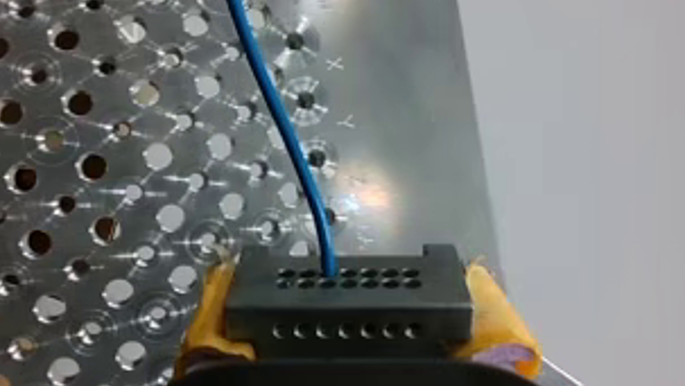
How far into the scene is pixel (475, 208), counting from the camera? [cm] Just the number.

24.6

How much distance separates the camera from pixel (665, 159)? [cm] Just the number.

27.9

Could you tell me how far apart pixel (37, 296) and pixel (475, 208) really are? [cm] Just the number.

14.8

Give the depth of pixel (317, 7) relative to the camera. [cm] Just the number.

22.9

Compute the depth of pixel (279, 21) in camera coordinates. [cm] Just the number.

22.6

So how far away from us is pixel (136, 269) in this picture? [cm] Just the number.

21.4

From the camera, how far is pixel (25, 244)? [cm] Just the number.

20.5

How far back from the lens is pixel (37, 296)? [cm] Just the number.

20.6

